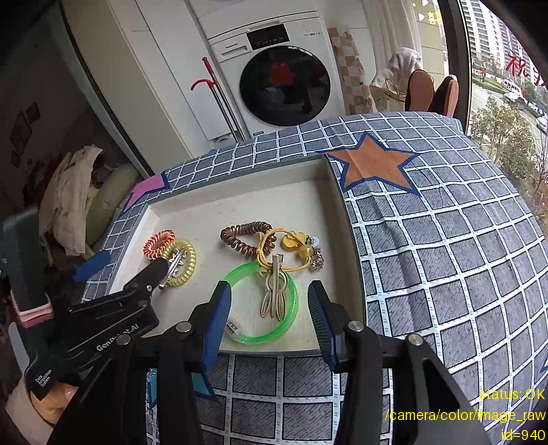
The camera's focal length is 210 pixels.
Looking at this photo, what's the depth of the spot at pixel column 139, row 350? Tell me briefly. Looks like 6.3 centimeters.
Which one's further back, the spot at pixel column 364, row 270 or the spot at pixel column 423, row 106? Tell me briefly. The more distant is the spot at pixel column 423, row 106.
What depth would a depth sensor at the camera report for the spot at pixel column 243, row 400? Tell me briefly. It's about 13.0 centimeters away.
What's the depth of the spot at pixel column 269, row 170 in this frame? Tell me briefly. 25.8 centimeters from the camera.
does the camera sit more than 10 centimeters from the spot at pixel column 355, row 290 yes
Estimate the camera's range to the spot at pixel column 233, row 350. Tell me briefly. It's 16.0 centimeters away.
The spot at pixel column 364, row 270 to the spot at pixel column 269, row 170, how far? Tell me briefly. ~16.5 centimeters
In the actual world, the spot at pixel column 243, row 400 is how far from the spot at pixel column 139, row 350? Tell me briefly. It comes to 11.5 centimeters.
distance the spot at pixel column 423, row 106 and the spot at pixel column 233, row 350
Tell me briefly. Best guess: 85.8 centimeters.
